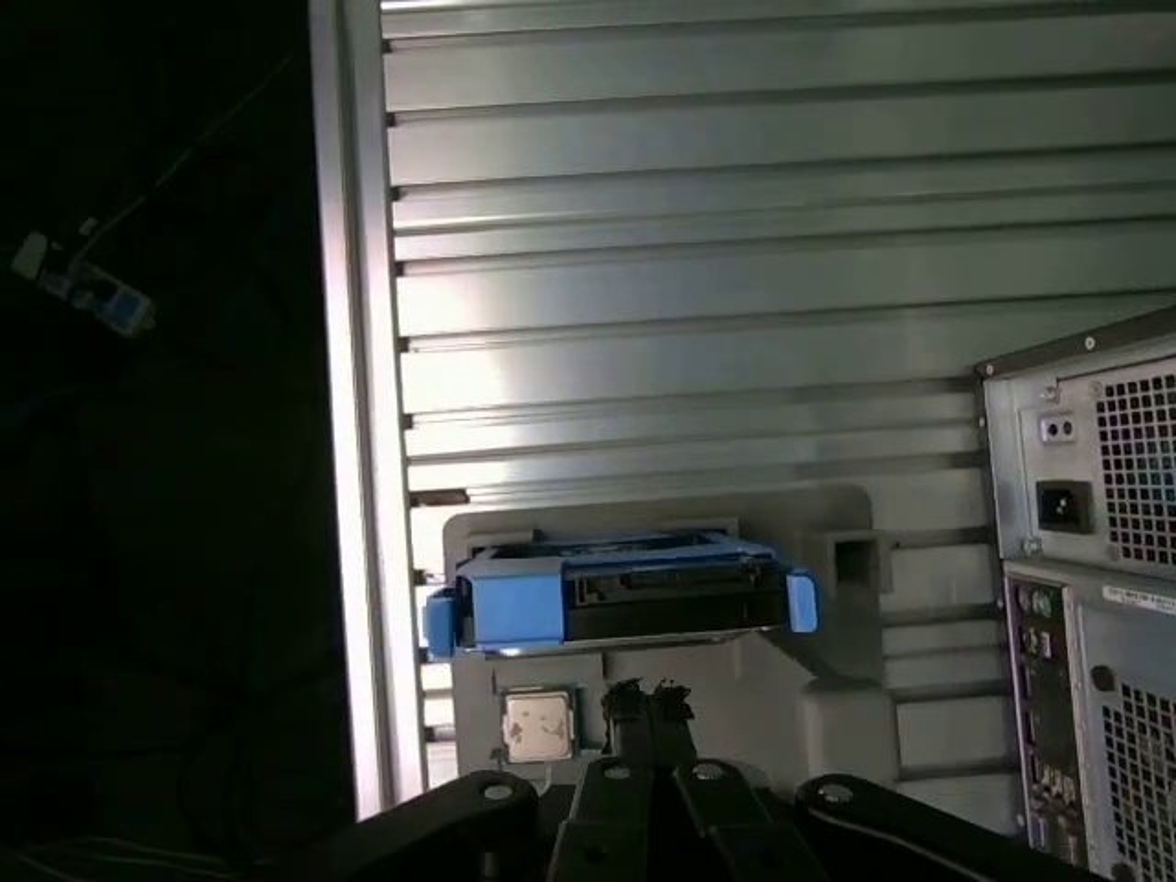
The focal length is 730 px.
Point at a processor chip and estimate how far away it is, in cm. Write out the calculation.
Location: (537, 717)
Endpoints: (536, 692), (540, 762)
Apparent span = √((540 - 536)² + (762 - 692)²) = 70 px
Physical span ≈ 3.4 cm
Depth = focal length × physical span / apparent span = 730 × 3.4 / 70 = 35.5 cm
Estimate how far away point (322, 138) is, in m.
0.374
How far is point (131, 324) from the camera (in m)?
1.164
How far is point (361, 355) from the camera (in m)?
0.378
